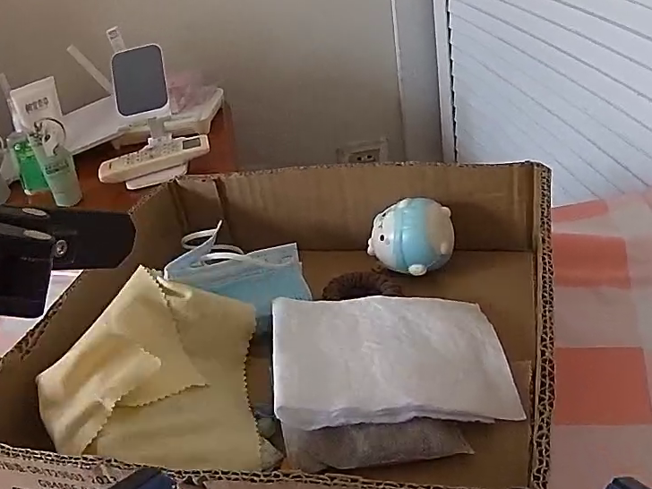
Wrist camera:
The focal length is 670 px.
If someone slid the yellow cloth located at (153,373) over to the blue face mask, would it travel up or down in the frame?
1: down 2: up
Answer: 2
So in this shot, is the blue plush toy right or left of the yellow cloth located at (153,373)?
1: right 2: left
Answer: 1
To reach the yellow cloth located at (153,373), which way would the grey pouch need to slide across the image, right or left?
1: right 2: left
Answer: 2
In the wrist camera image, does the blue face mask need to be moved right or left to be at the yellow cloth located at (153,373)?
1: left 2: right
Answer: 1
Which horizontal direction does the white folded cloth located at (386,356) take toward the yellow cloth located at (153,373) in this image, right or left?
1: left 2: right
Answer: 1
